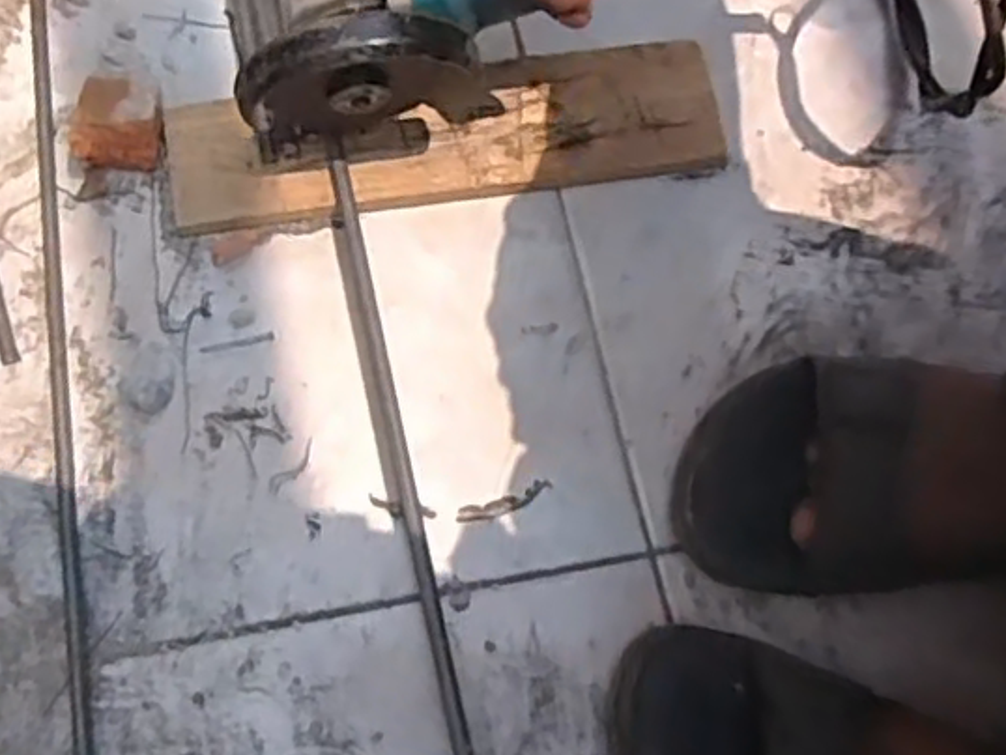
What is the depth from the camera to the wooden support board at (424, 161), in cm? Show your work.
Opposite edges: (167, 182), (720, 105)
True size across the line of sight ≈ 29.3 cm
Size in the image = sqrt((720 - 167)^2 + (182 - 105)^2) = 558 px
Focal length ≈ 1080 px
Distance from the camera = focal length * true size / size in the image = 1080 * 29.3 / 558 = 56.7 cm
